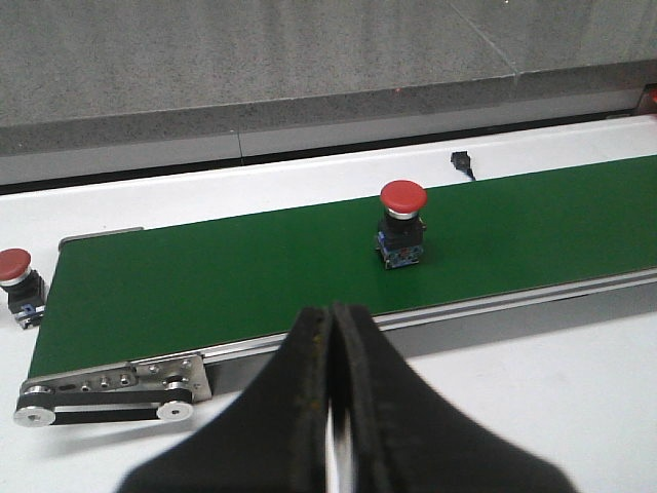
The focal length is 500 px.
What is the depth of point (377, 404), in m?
0.075
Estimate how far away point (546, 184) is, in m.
0.526
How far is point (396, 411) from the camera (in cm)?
7.3
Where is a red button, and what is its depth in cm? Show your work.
Location: (402, 195)
Endpoints: (381, 196), (426, 196)
Span in pixels = 426 − 381 = 45 px
Actual span ≈ 3.6 cm
Depth = focal length × actual span ÷ span in pixels = 500 × 3.6 ÷ 45 = 40.0 cm
